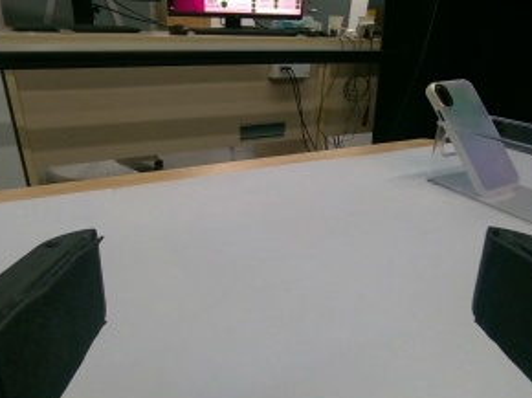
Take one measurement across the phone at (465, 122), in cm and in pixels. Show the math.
Real size ≈ 15.2 cm
Opposite edges: (445, 80), (502, 195)
Size in pixels = √((502 - 445)² + (195 - 80)²) = 128 px
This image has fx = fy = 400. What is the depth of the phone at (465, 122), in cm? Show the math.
Distance = focal length × real size / size in pixels = 400 × 15.2 / 128 = 47.5 cm
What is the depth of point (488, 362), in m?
0.225
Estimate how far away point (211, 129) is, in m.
1.539
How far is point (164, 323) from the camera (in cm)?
24.8
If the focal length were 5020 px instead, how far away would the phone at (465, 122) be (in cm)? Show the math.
Distance = focal length × real size / size in pixels = 5020 × 15.2 / 128 = 596.1 cm
